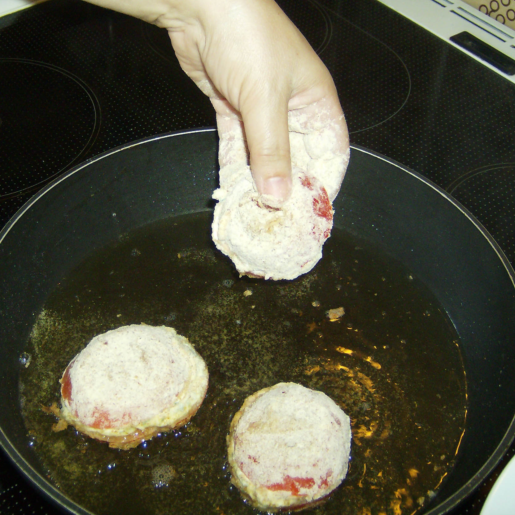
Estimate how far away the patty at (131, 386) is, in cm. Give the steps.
Edges: (61, 386), (208, 386)
True size ≈ 8.1 cm
Size in pixels = 208 - 61 = 147 px
Focal length ≈ 830 px
Distance from the camera = focal length · true size / size in pixels = 830 · 8.1 / 147 = 45.7 cm
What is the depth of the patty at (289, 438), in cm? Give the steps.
Edges: (288, 382), (288, 507)
True size ≈ 6.4 cm
Size in pixels = 507 - 382 = 125 px
Distance from the camera = focal length · true size / size in pixels = 830 · 6.4 / 125 = 42.5 cm
